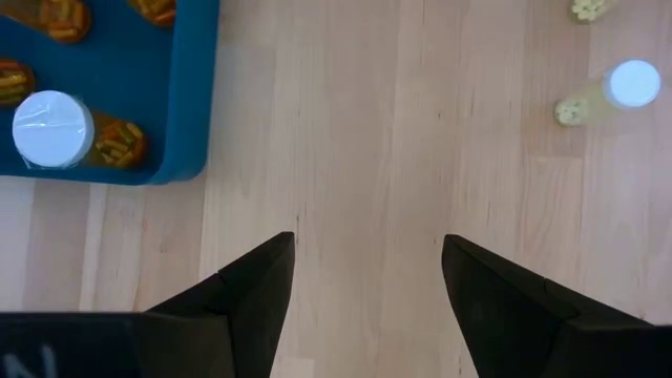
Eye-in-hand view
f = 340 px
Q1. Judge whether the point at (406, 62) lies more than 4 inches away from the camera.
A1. Yes.

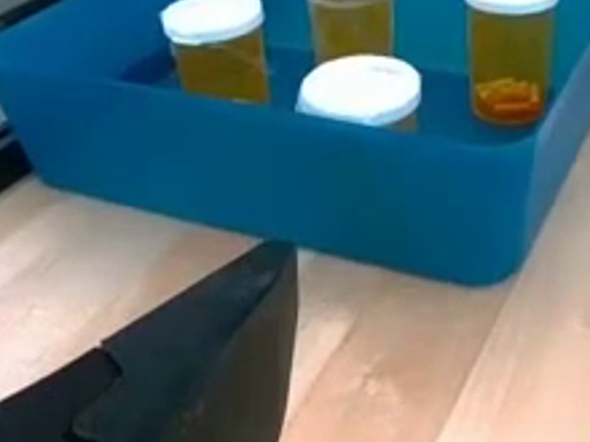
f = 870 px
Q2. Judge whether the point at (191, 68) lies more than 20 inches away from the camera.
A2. No.

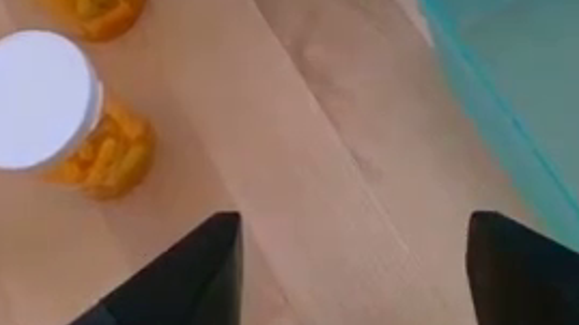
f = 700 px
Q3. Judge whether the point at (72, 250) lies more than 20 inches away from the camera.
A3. No.

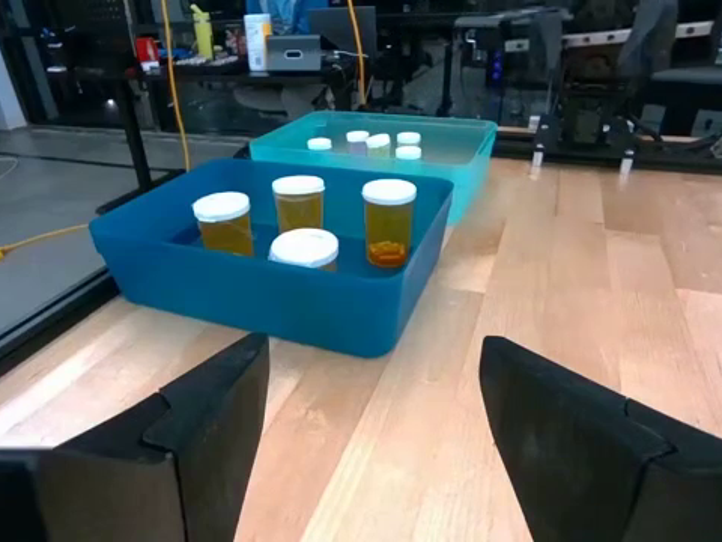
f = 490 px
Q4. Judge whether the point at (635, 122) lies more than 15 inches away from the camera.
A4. Yes.

